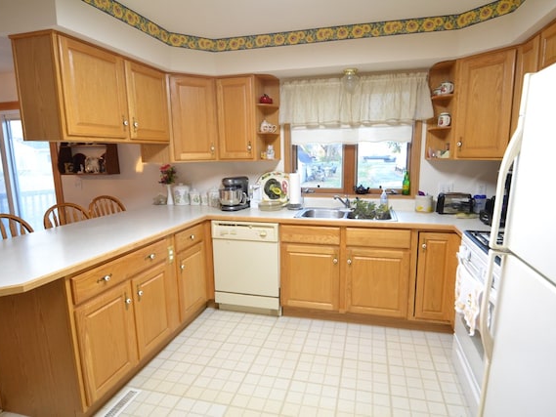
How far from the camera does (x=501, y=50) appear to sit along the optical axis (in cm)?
214

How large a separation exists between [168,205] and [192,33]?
1.60 meters

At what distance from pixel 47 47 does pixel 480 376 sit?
2.95 meters

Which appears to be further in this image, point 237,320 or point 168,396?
point 237,320

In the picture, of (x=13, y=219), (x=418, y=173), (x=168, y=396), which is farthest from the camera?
(x=418, y=173)

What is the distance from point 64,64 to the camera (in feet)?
6.22

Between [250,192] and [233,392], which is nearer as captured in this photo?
[233,392]

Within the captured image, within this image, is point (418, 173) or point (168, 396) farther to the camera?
point (418, 173)

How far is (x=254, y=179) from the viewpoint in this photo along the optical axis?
3.27 metres

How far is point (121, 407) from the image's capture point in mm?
1819

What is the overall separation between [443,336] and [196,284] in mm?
2019

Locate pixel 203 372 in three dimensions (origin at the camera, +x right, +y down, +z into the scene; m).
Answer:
(-0.49, 1.08, 2.09)

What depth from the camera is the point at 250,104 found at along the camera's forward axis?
9.32 feet

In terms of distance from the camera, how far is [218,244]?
2791 mm

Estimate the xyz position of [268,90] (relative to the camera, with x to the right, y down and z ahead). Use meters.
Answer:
(-0.09, -1.14, 3.06)

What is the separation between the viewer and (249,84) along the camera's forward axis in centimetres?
281

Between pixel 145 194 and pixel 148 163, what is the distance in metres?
0.44

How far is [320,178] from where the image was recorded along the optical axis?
3.17 m

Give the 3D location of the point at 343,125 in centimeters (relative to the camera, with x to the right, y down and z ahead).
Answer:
(61, -77, 293)

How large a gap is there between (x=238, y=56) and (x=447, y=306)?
264 cm

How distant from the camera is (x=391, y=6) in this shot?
2.15 metres

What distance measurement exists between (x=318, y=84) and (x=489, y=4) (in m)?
1.34

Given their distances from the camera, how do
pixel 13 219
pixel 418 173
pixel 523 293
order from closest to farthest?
pixel 523 293 → pixel 13 219 → pixel 418 173
